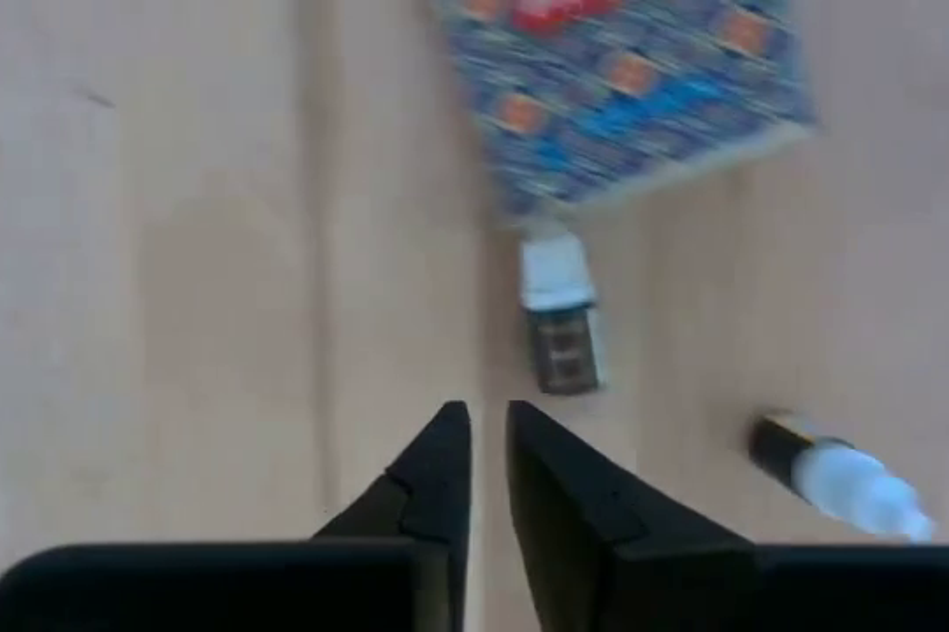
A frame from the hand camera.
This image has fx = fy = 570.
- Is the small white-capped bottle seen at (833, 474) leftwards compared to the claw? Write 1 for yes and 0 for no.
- 0
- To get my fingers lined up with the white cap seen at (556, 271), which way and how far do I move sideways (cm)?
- 2.3 cm right.
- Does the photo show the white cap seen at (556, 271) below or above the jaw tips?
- Above.
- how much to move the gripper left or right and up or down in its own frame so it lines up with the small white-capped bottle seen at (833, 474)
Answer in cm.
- 8.6 cm right, 2.5 cm down.
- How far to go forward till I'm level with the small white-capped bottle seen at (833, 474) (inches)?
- 0.7 in.
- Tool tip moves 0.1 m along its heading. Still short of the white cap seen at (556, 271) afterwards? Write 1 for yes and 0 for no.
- 0
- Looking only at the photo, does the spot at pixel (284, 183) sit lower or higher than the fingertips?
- Higher.
